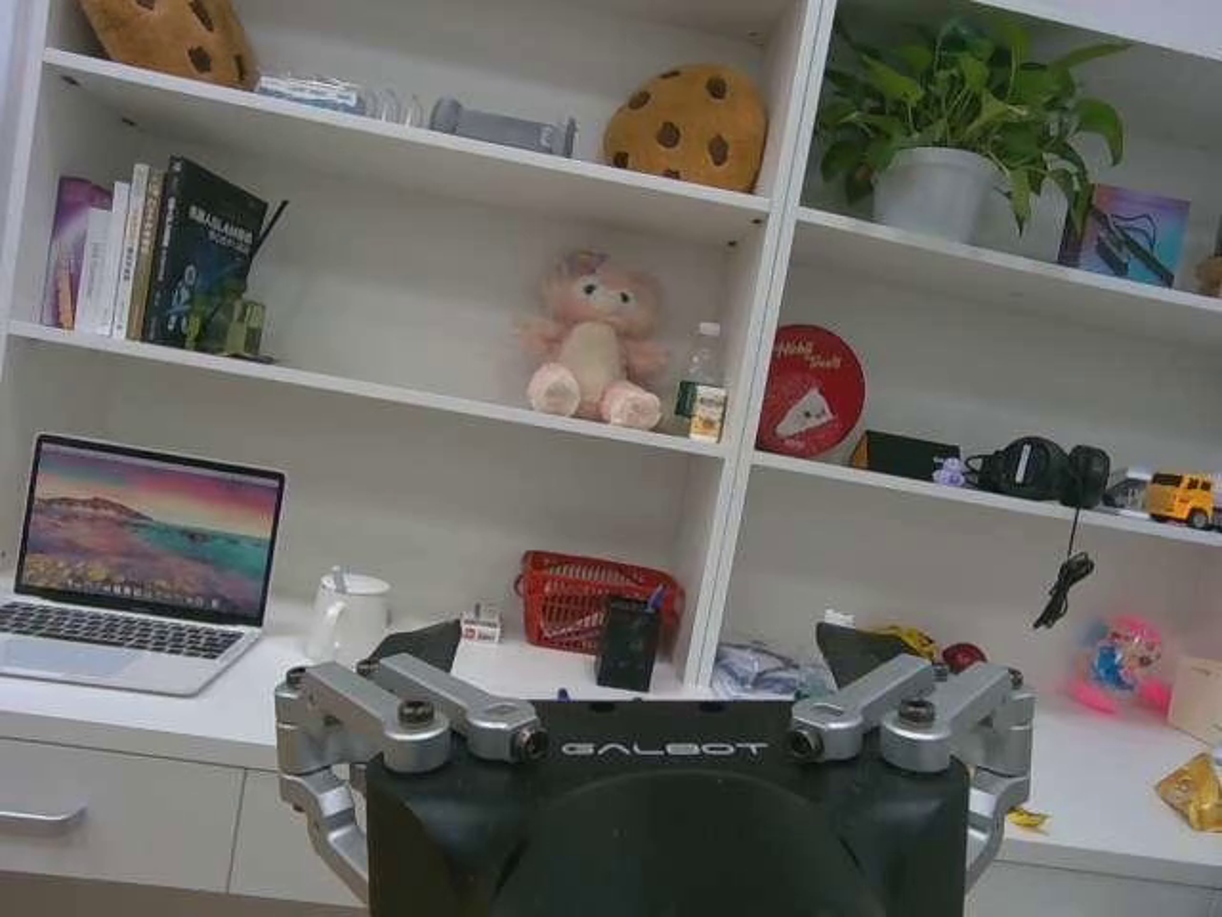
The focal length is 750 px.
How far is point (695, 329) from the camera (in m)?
1.269
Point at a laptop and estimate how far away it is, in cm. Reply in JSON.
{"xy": [146, 545], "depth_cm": 92.5}
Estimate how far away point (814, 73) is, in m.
1.019
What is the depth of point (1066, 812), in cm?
85.4
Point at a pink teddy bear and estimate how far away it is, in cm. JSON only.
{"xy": [596, 348], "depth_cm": 113.5}
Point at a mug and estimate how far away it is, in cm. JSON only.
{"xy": [350, 602], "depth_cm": 89.4}
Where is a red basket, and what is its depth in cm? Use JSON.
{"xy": [562, 587], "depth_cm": 109.2}
